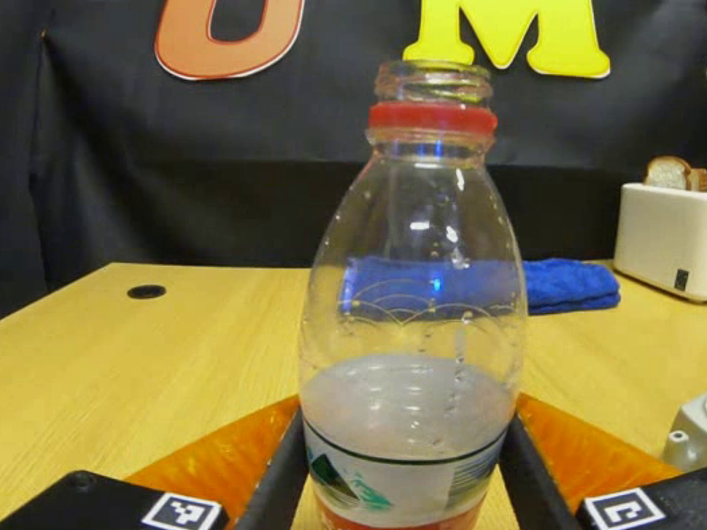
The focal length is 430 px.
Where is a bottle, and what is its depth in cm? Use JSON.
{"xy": [414, 301], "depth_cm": 9.3}
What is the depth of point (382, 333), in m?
0.094
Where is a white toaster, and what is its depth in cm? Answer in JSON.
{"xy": [684, 231], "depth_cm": 46.4}
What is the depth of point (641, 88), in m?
0.601
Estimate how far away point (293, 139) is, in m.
0.581
